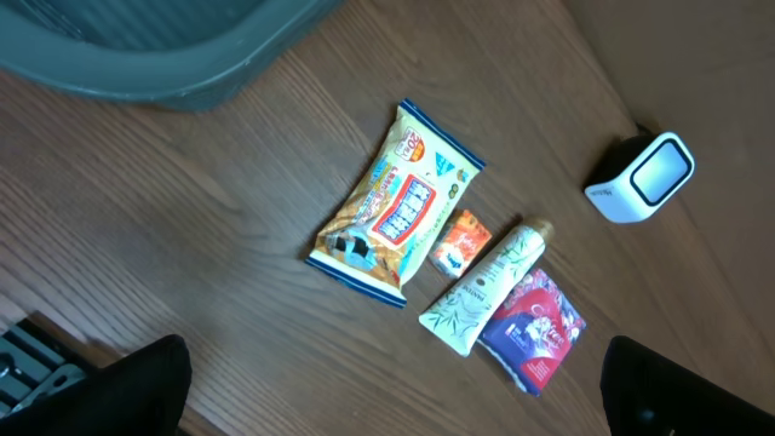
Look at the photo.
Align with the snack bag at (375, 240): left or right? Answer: left
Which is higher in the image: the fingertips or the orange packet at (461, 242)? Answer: the orange packet at (461, 242)
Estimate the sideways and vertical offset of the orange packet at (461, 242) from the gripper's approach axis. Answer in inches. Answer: right: 3.6 in, down: 6.8 in
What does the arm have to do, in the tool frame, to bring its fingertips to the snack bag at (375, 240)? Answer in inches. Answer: left: 0.6 in, down: 6.1 in, forward: 13.2 in
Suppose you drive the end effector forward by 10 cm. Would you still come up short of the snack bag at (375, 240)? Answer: yep
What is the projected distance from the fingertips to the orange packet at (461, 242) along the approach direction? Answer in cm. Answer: about 36.1 cm
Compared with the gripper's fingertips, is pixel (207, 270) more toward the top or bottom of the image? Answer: top
